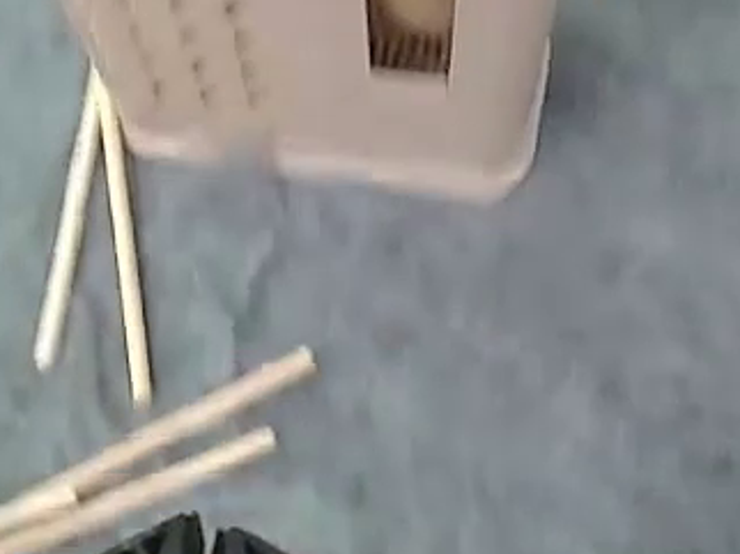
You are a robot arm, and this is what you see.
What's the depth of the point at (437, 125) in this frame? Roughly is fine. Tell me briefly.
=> Along the camera's viewing axis, the point at (437, 125) is 0.33 m out.
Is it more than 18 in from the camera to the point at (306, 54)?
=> no
